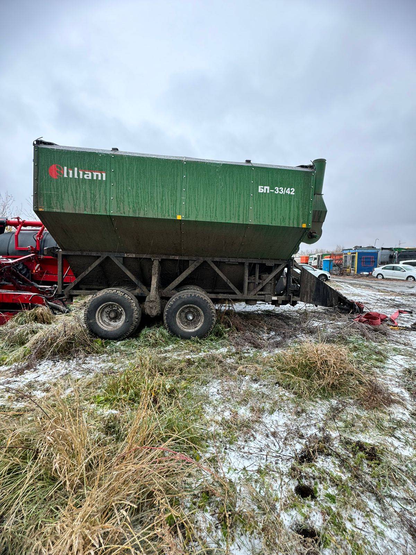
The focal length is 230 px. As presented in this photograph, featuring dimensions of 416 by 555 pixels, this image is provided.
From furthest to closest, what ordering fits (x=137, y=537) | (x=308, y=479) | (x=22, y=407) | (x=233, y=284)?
(x=233, y=284) → (x=22, y=407) → (x=308, y=479) → (x=137, y=537)

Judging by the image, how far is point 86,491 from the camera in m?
1.41

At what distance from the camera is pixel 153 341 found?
4.39m

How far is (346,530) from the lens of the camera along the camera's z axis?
1.47 metres

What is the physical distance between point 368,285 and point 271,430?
661 inches

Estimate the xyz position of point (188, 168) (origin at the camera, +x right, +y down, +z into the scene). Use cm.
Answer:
(-37, -206, 434)

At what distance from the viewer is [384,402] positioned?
2.68 metres

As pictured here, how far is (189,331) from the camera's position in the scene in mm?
4605

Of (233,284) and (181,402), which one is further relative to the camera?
(233,284)

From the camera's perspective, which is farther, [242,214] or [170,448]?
[242,214]

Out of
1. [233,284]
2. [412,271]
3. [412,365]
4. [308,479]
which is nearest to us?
[308,479]

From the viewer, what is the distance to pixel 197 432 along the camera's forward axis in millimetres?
2121

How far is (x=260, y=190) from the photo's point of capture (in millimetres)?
4488

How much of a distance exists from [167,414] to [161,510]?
865 millimetres

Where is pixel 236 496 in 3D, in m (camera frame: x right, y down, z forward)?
(0.20, 1.52, 1.59)

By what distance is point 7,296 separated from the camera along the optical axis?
544 cm

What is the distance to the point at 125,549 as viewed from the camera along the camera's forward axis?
4.15ft

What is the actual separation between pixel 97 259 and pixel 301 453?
4.67m

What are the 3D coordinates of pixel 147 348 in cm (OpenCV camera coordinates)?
(-104, 122, 396)

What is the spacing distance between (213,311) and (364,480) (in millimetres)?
3142

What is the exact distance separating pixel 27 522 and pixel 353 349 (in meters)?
4.69

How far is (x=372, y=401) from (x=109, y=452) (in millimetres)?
2835

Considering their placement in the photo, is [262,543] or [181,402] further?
[181,402]
